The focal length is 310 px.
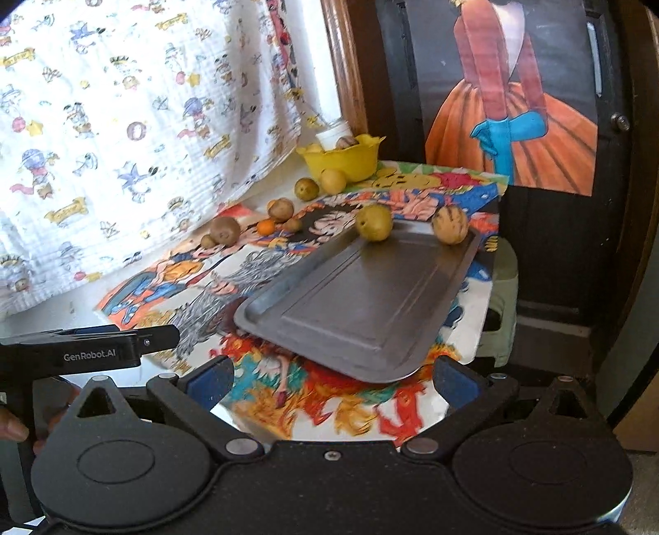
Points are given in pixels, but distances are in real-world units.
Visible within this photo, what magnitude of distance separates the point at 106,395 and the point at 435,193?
56.1 cm

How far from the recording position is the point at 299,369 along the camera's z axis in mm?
260

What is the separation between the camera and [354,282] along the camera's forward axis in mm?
361

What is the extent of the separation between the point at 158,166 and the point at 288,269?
0.295 m

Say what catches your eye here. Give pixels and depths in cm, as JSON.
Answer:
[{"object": "green stool", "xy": [501, 305], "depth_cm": 81.5}, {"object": "grey metal tray", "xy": [371, 296], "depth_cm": 33.2}, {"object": "brown kiwi", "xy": [225, 229], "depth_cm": 49.3}, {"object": "yellow bowl", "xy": [342, 163], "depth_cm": 64.7}, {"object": "striped tan fruit", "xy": [450, 225], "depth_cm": 36.9}, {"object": "yellow-green fruit", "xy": [374, 222], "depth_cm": 41.2}]

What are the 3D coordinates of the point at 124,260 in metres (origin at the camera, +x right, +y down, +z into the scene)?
(-0.340, -0.038, 0.419)

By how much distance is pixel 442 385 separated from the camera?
0.111 meters

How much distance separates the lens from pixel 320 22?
0.630 metres

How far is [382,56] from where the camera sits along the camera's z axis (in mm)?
783

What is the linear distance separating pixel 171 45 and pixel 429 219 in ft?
1.830

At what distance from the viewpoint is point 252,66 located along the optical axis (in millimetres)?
548

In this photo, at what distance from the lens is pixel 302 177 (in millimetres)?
795

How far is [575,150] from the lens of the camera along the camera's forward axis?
0.662 metres

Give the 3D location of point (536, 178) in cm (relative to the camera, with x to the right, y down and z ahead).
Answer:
(65.0, -33.7, 78.5)

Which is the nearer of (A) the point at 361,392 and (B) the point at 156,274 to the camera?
(A) the point at 361,392

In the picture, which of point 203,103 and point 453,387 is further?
point 203,103

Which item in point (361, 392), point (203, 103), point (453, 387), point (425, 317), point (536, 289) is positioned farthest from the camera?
point (536, 289)

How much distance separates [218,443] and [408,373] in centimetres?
18.6
